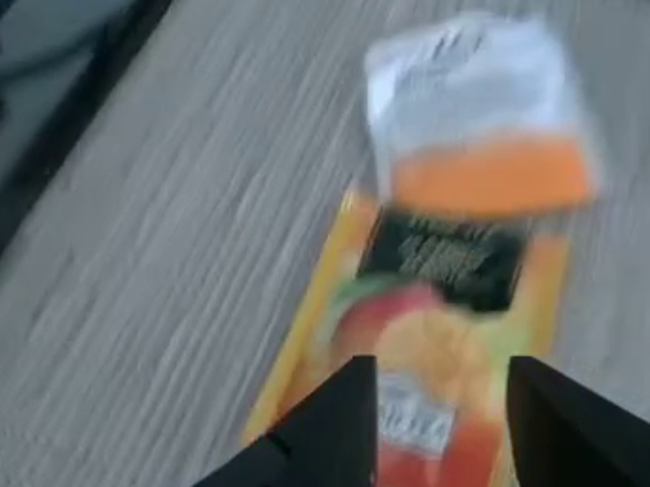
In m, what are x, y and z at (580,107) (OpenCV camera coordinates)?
(0.078, -0.042, 0.183)

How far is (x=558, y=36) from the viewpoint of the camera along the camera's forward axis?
20.1 centimetres

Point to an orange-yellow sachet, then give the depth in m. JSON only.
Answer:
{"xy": [427, 353], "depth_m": 0.151}

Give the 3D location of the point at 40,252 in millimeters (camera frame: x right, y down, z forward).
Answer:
(-89, 3, 204)

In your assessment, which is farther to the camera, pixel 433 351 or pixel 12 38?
pixel 12 38

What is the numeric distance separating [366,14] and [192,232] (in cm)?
10.5

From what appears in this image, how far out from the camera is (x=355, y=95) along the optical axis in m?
0.210

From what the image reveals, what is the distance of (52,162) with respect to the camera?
22.3cm

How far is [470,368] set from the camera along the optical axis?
0.146 meters

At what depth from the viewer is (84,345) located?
18.1cm

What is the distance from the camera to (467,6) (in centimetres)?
22.1

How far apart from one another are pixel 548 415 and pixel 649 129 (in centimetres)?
12.7

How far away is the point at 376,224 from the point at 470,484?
0.248 ft

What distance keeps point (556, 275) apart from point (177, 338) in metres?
0.104

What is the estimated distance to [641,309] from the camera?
145 millimetres

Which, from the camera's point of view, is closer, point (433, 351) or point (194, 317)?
point (433, 351)

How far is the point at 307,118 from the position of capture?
20.9 centimetres

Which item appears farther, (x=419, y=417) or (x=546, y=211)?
(x=546, y=211)
